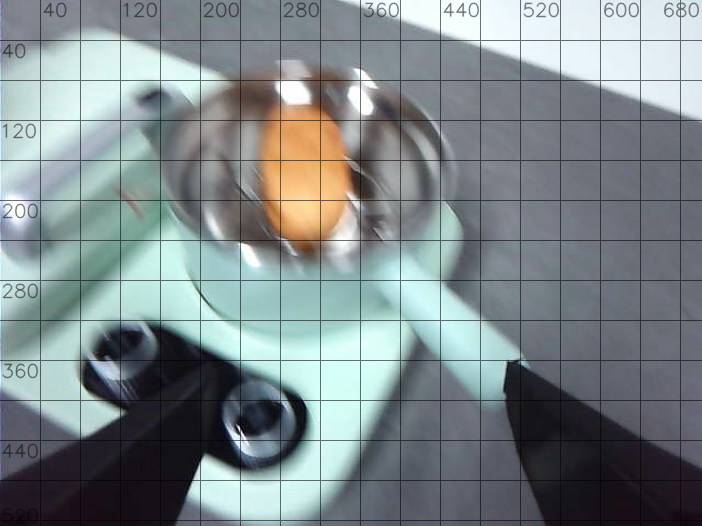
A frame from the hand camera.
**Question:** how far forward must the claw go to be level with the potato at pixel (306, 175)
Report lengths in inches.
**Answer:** 6.2 inches more.

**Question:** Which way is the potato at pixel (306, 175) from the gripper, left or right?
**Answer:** Left, I think.

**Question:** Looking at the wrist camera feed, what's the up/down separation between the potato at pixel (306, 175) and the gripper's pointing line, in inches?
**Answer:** Jog 0.8 inches up.

